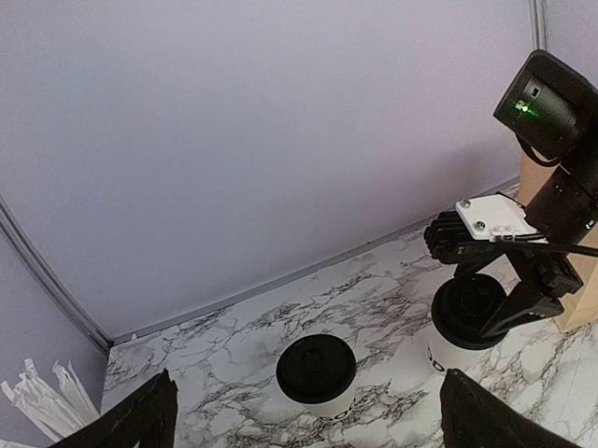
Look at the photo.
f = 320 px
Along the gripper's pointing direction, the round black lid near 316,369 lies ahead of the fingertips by 0.163 meters.
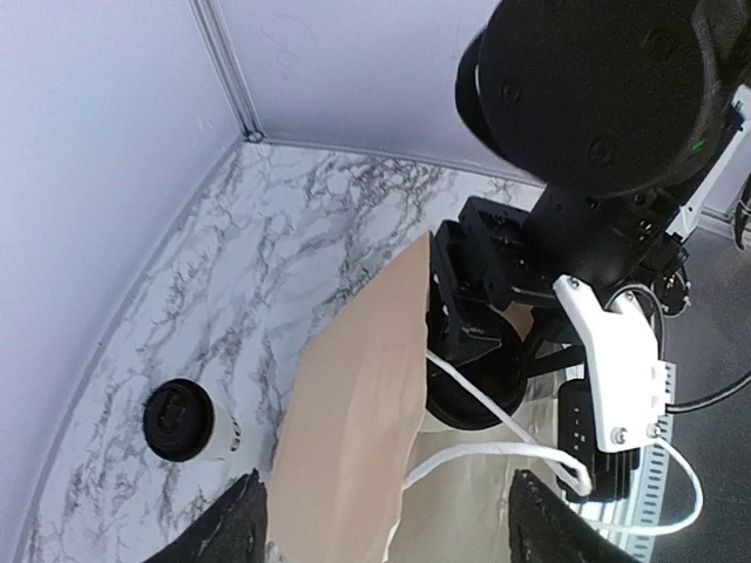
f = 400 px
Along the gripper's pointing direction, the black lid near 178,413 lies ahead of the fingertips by 0.203 meters.
